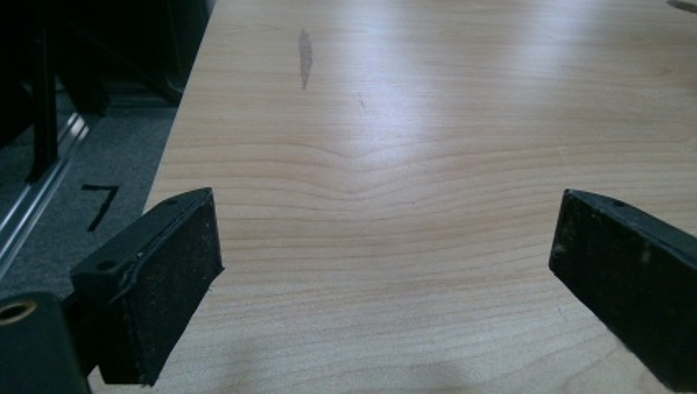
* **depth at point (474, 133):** 24 cm.
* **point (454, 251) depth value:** 17 cm.
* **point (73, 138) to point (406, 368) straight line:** 135 cm.
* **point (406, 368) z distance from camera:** 14 cm.
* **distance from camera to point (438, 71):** 29 cm.
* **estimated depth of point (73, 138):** 112 cm.
